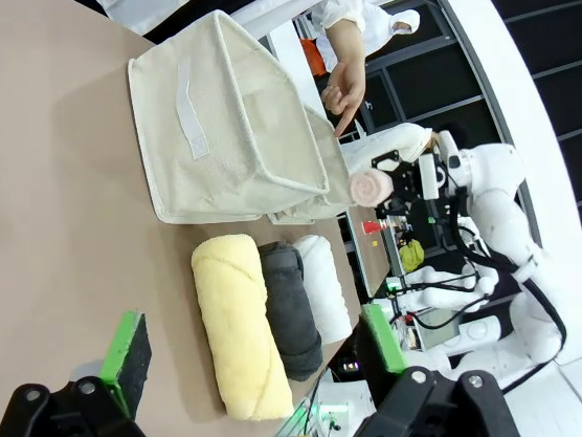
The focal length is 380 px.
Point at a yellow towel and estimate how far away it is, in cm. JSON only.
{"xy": [253, 387], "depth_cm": 38.2}
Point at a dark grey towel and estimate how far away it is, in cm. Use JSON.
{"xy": [288, 308], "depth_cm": 52.7}
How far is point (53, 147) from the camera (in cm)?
31.1
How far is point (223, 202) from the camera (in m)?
0.42
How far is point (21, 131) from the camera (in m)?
0.28
